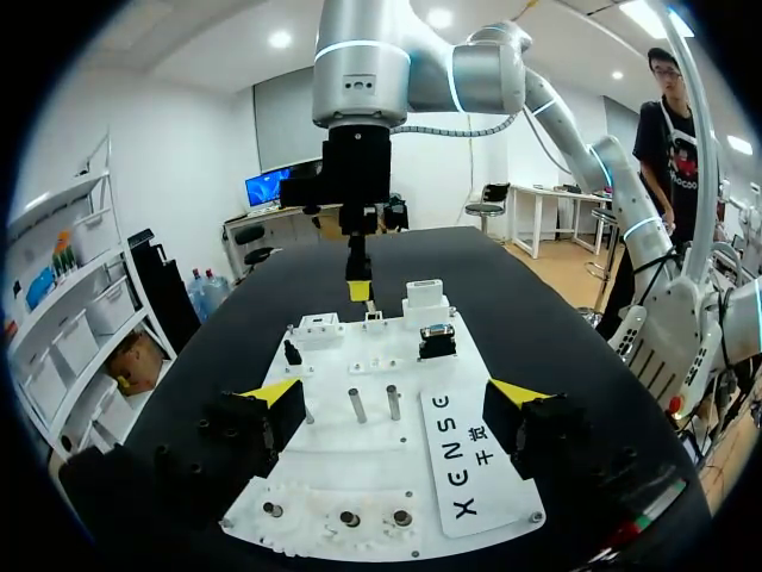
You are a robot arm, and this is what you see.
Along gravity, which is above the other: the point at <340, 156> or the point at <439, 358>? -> The point at <340, 156>.
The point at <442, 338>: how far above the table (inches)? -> Approximately 1.5 inches.
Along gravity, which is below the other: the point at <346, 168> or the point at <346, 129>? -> The point at <346, 168>.
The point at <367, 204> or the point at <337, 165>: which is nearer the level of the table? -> The point at <367, 204>.
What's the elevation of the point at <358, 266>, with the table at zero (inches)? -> Approximately 4.5 inches.
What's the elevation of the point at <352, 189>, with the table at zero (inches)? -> Approximately 7.4 inches.
